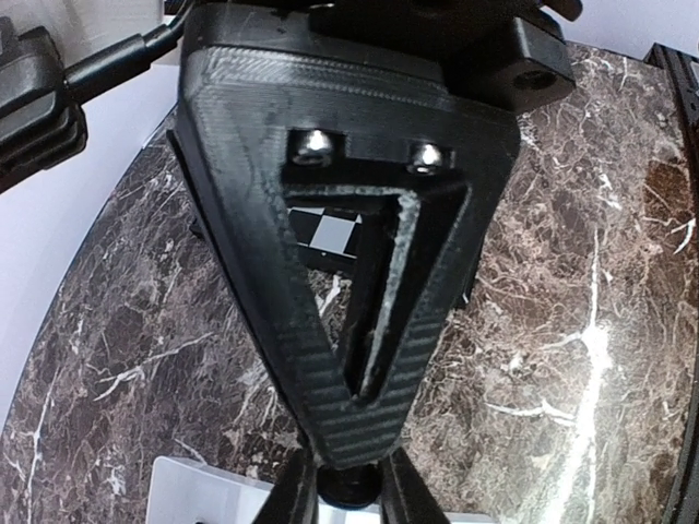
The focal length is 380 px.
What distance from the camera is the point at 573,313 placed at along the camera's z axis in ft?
0.85

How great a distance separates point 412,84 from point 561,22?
0.59 meters

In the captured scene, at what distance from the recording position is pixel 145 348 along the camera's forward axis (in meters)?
0.34

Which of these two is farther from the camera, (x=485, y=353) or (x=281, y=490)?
(x=485, y=353)

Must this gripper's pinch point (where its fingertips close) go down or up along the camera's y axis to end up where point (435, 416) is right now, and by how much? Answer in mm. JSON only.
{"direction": "down", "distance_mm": 59}

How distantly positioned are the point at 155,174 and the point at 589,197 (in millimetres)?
511

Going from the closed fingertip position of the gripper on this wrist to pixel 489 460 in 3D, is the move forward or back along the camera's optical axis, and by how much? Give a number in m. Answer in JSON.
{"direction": "forward", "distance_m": 0.139}

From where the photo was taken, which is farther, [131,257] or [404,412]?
[131,257]

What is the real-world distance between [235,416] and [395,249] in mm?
269

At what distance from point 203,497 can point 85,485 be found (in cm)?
16.3

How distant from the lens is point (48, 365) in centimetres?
36.6

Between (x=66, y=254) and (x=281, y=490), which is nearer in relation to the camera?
(x=281, y=490)

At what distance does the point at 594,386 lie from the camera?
0.23 m

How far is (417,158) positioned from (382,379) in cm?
4.5

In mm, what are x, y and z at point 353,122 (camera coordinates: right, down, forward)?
(2, -23, 58)

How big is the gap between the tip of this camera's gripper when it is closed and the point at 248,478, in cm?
21.5

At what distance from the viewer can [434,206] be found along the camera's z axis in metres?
0.07

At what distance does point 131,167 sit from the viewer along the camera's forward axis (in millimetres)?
480

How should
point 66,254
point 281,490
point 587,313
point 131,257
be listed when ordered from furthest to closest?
point 66,254, point 131,257, point 587,313, point 281,490

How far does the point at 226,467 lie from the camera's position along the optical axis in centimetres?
27.2

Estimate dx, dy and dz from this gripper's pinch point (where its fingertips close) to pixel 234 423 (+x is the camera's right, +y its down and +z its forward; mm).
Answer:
(-92, 81, 196)

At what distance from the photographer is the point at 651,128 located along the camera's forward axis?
1.013 feet

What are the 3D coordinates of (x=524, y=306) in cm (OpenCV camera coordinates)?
(14.7, 3.4, 27.3)

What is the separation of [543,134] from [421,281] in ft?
1.17

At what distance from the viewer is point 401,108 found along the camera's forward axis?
0.198 ft

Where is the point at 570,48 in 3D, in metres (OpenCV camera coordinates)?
(0.316, -0.294, 0.389)

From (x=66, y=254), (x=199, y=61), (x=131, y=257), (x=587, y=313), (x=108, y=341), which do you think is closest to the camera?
(x=199, y=61)
